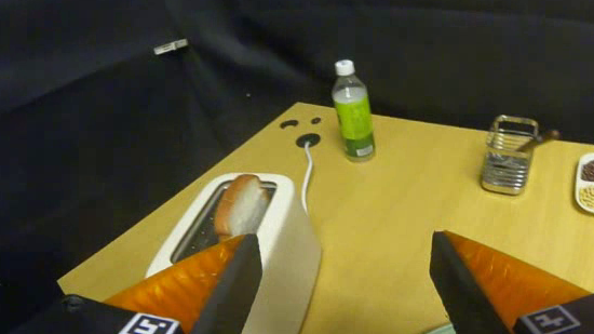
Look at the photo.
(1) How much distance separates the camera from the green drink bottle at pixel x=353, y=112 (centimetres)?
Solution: 61.7 cm
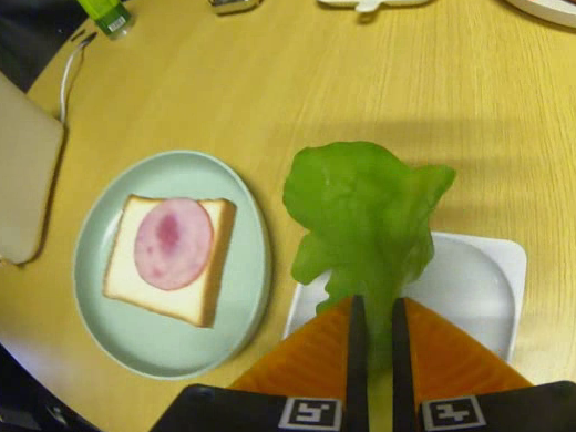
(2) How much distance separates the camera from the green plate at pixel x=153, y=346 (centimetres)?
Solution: 27.5 cm
